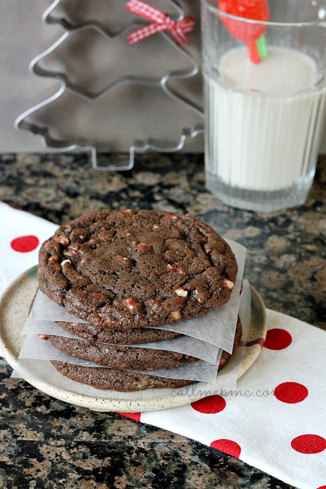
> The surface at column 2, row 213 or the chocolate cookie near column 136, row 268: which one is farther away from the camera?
The surface at column 2, row 213 lies farther out.
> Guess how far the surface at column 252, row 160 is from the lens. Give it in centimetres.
Roughly 59.1 centimetres from the viewpoint.
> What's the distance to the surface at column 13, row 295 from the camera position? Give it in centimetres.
About 50.5 centimetres from the camera.
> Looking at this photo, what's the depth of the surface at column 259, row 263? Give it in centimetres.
The surface at column 259, row 263 sits about 57.3 centimetres away.
